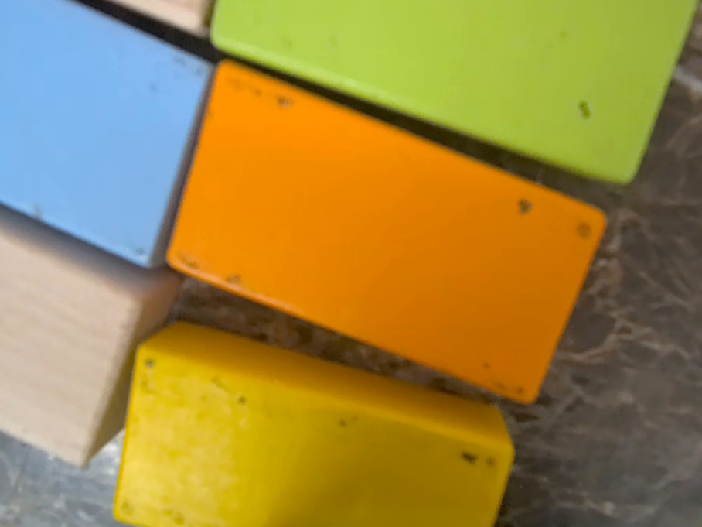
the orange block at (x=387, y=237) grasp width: 2.9 cm
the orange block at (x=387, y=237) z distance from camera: 7.4 cm
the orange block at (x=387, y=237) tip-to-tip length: 5.7 cm
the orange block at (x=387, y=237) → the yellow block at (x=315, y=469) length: 3.6 cm
